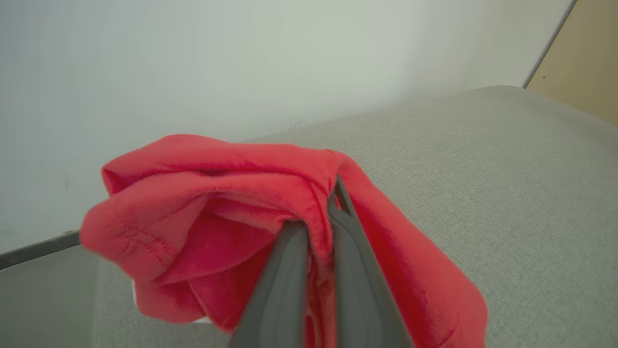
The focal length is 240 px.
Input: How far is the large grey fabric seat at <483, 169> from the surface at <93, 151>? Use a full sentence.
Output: The distance of the large grey fabric seat at <483, 169> from the surface at <93, 151> is about 76.7 cm.
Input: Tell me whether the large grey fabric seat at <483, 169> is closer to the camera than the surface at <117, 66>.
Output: Yes
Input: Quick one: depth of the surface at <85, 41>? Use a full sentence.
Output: Along the camera's viewing axis, the surface at <85, 41> is 41.2 cm out.
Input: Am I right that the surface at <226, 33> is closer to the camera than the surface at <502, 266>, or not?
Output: No
